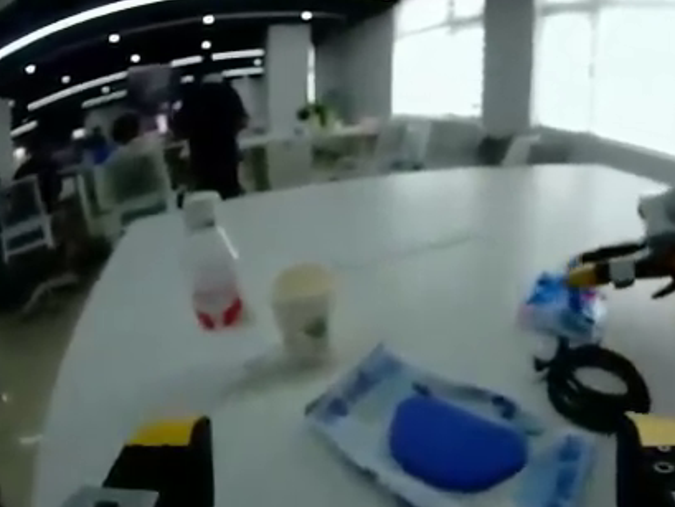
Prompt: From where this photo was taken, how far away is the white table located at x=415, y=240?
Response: 24.3 in

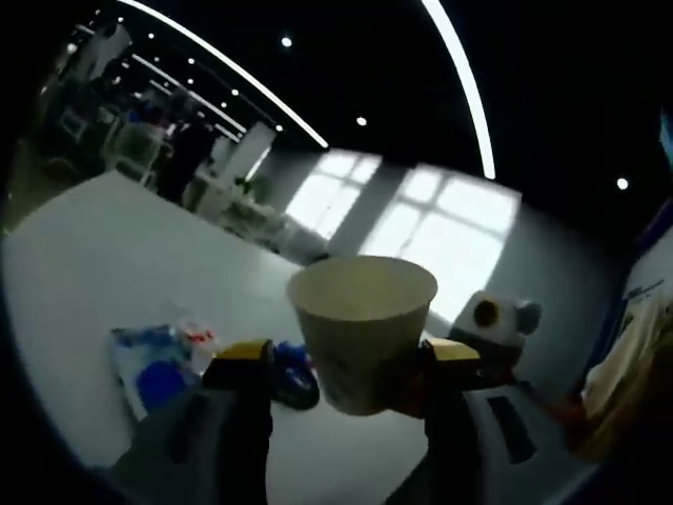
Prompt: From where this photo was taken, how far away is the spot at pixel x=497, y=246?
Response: 82.1 in

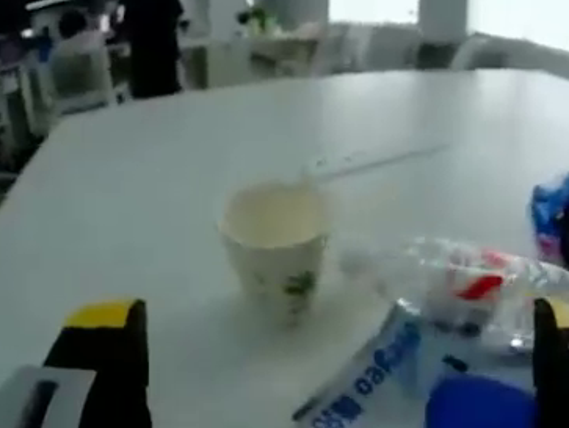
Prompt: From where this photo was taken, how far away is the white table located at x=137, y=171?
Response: 17.4 in

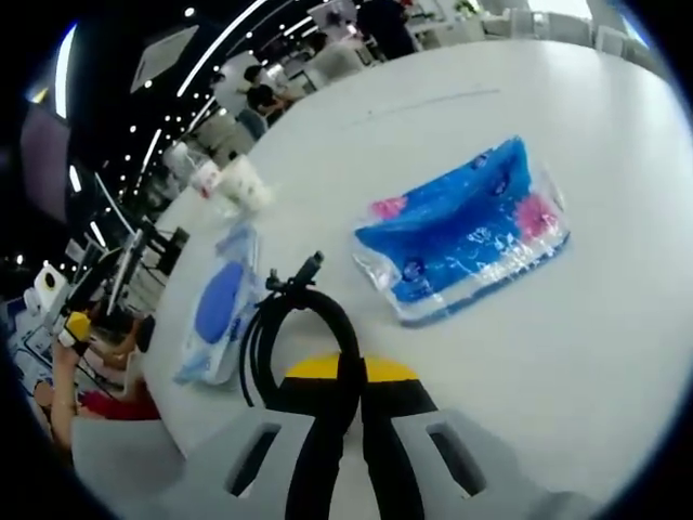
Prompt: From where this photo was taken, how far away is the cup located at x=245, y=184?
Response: 11.8 in

